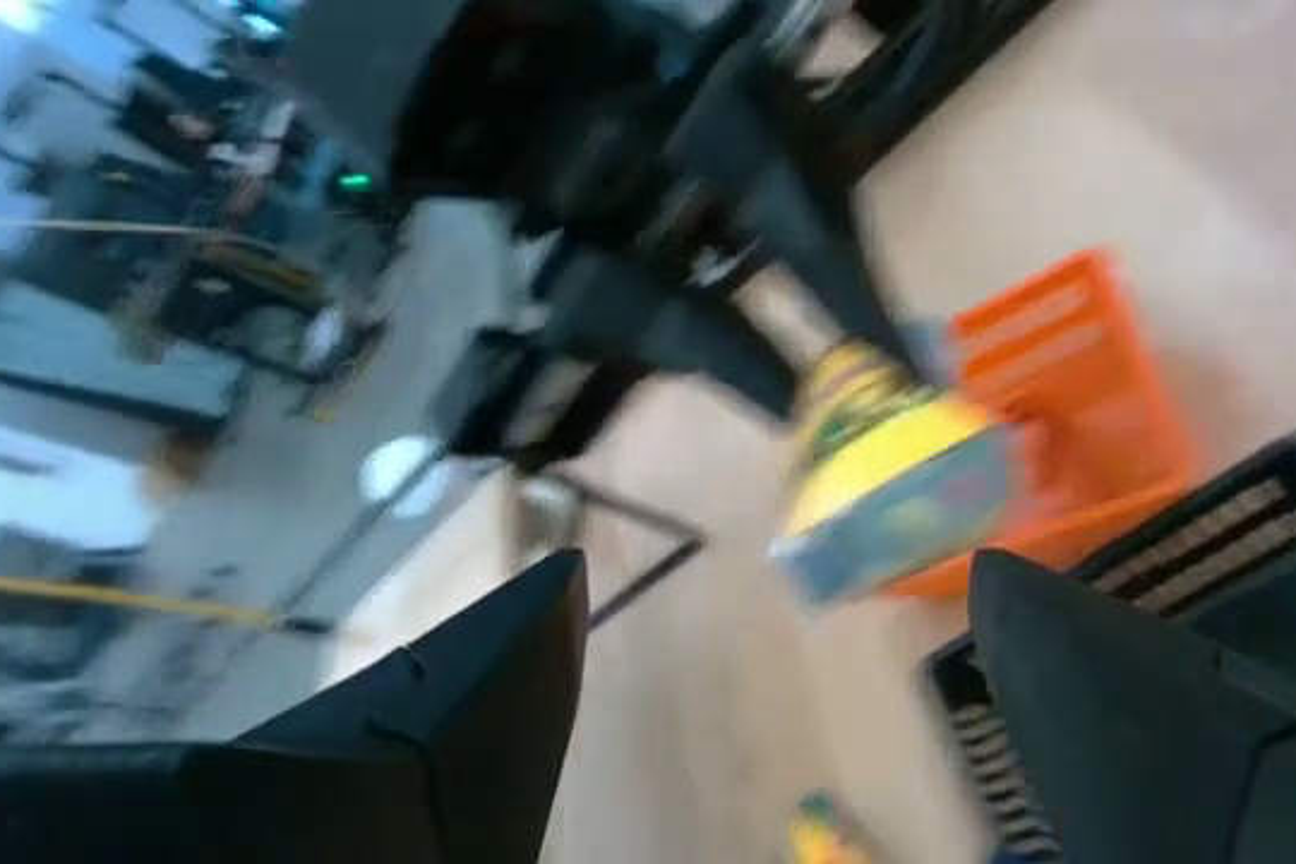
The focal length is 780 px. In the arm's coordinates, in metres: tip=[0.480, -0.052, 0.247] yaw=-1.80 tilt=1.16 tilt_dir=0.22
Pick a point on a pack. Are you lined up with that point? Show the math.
Pack: pixel (894, 469)
Going straight down, the gripper lands at: (795, 584)
Gap right in the picture: about 0.019 m
Gap up in the picture: about 0.012 m
Picture right, in the arm's axes = (cos(yaw), sin(yaw)) = (cos(-1.80), sin(-1.80)) = (-0.227, -0.974)
Picture up, in the arm's axes = (-sin(yaw), cos(yaw)) = (0.974, -0.227)
Move = gap right * picture right + gap up * picture up = 0.019 * (-0.227, -0.974) + 0.012 * (0.974, -0.227) = (0.007, -0.021) m
New position = tip + move = (0.480, -0.052) + (0.007, -0.021) = (0.487, -0.073) m
Length of the move = sqrt(0.007^2 + (-0.021)^2) = 0.022 m
Lined up (within 0.02 m)? 0.022 >= 0.02, so no
